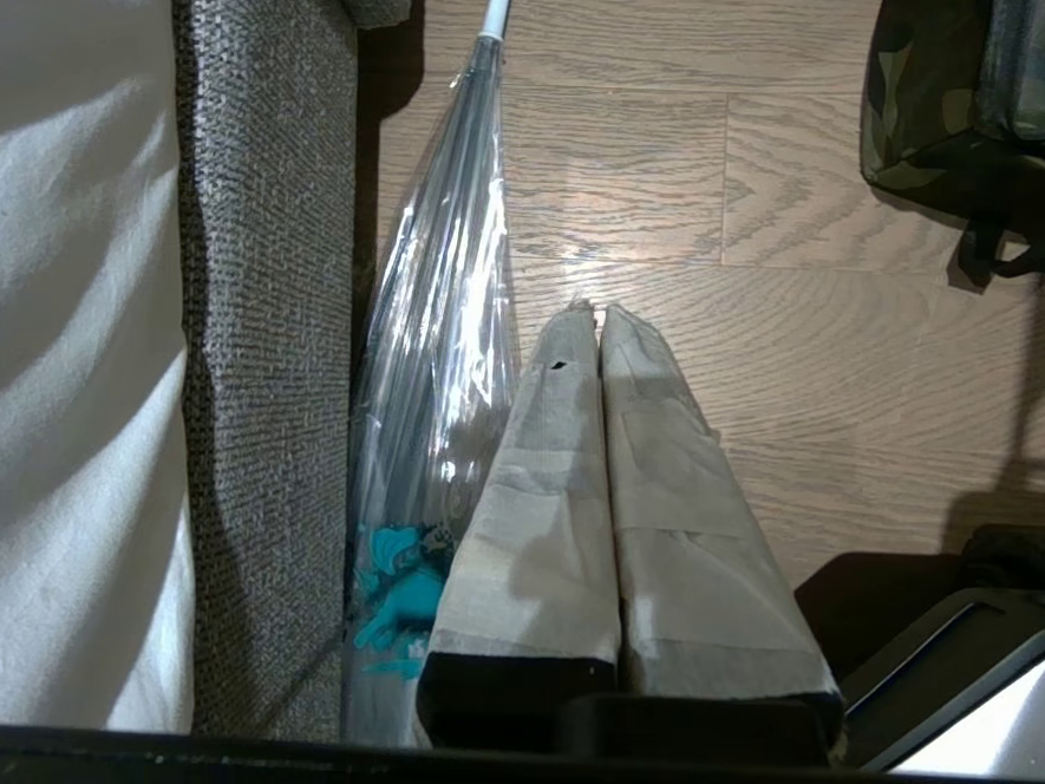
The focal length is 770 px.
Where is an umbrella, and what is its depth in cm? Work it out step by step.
Position in the image: (441, 363)
Edges: (369, 335), (515, 364)
Apparent size = sqrt((515 - 369)^2 + (364 - 335)^2) = 149 px
Real size: about 10.9 cm
Depth = focal length * real size / apparent size = 770 * 10.9 / 149 = 56.3 cm
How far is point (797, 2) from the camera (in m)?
0.583
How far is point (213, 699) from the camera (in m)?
0.287
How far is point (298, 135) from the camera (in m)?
0.357
